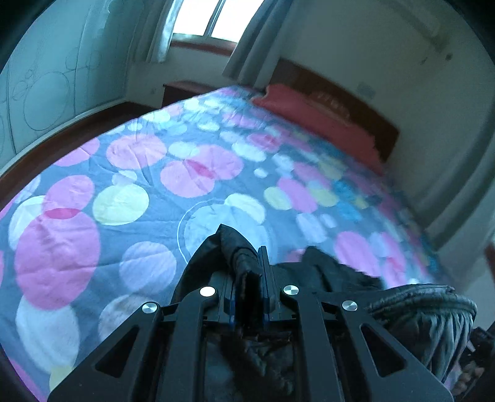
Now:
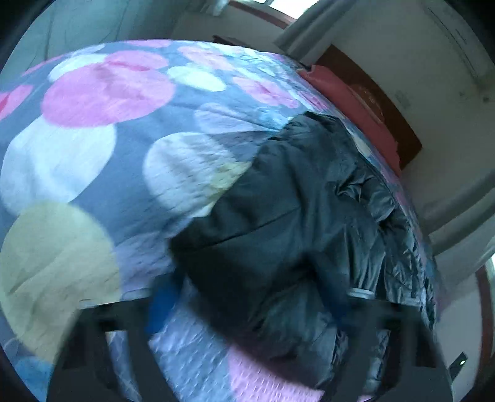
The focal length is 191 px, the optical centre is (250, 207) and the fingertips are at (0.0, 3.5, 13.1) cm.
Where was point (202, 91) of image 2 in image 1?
[123, 229]
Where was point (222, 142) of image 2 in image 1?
[147, 294]
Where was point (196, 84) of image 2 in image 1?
[119, 218]
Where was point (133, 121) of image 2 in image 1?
[79, 297]
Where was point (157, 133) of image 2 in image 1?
[98, 306]
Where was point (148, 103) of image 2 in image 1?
[82, 271]
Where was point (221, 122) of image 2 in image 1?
[143, 269]
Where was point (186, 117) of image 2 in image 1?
[114, 277]
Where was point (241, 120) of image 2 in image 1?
[163, 253]
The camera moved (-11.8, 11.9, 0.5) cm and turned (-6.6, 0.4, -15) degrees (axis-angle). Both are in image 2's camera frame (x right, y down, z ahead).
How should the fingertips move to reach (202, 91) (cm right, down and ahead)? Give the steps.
Same point in image 1: (123, 229)
Lens distortion: too large to triangulate
Depth by eye ≈ 23.3 cm
Right of the camera ≈ -6.9 cm
Down from the camera ≈ -17.0 cm
Offset = (right, down, depth) - fingertips = (-6.9, -17.0, 23.3) - (0.0, 3.5, 13.1) = (-6.9, -20.5, 10.2) cm
Is that point where the fingertips would close? no
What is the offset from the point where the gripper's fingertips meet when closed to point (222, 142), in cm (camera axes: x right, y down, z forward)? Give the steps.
Same point in image 1: (147, 294)
Lens distortion: too large to triangulate
Depth by eye ≈ 19.2 cm
Right of the camera ≈ -3.0 cm
Down from the camera ≈ -6.9 cm
Offset = (right, down, depth) - fingertips = (-3.0, -6.9, 19.2) - (0.0, 3.5, 13.1) = (-3.0, -10.4, 6.1) cm
Is that point where the fingertips would close? no
